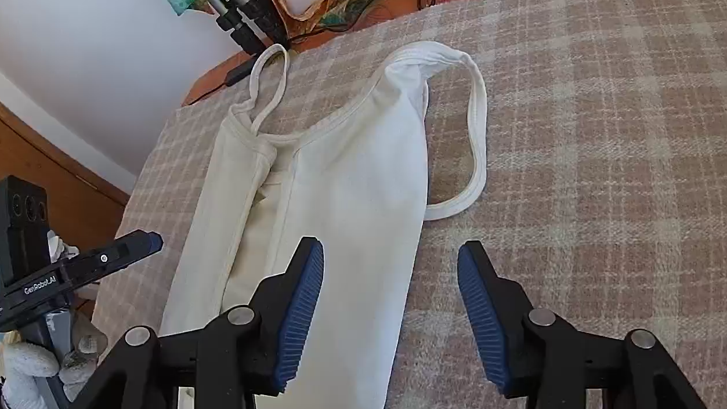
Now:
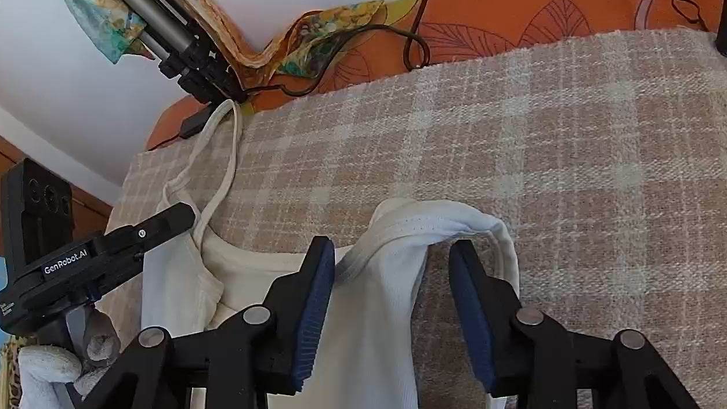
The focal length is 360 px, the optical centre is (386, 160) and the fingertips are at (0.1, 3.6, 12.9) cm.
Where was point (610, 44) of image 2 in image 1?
out of view
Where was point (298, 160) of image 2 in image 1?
[341, 70]
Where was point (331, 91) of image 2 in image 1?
[363, 28]
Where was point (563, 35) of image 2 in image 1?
out of view
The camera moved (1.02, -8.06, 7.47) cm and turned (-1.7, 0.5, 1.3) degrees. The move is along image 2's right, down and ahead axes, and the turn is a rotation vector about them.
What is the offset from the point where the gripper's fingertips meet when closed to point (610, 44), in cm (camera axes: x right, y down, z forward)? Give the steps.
Match in image 1: out of view, so can't triangulate
Depth by eye ≈ 13.2 cm
Right of the camera ≈ 9.9 cm
Down from the camera ≈ -5.2 cm
From the fingertips = (right, down, depth) − fingertips = (9.9, -5.2, 13.2) − (0.1, 3.6, 12.9) = (9.8, -8.8, 0.3) cm
Between the fingers? no
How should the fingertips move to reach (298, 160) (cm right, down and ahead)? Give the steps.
Match in image 1: (341, 70)
Lens distortion: small
Without the rotation = (341, 70) rotated by (1.7, -0.5, -1.3) degrees = (335, 60)
Disparity in y = 60 − 160 = -100 px
Pixels from centre = 60 − 160 = -100 px
Depth = (focal length × move down − pixels from centre × move ahead) / disparity = (360 × (-8.06) − (-100) × 7.47) / (-100) = (-2901.6 − (-747)) / (-100) = -2154.6 / (-100) = 21.5 cm
Right of the camera = (x − centre x) × depth / focal length = (298 − 386) × 21.5 / 360 = -5.3 cm
Down from the camera = (y − centre y) × depth / focal length = (160 − 160) × 21.5 / 360 = 0.0 cm
From the fingertips = (right, down, depth) − fingertips = (-5.3, 0.0, 21.5) − (0.1, 3.6, 12.9) = (-5.4, -3.6, 8.6) cm
Between the fingers? no
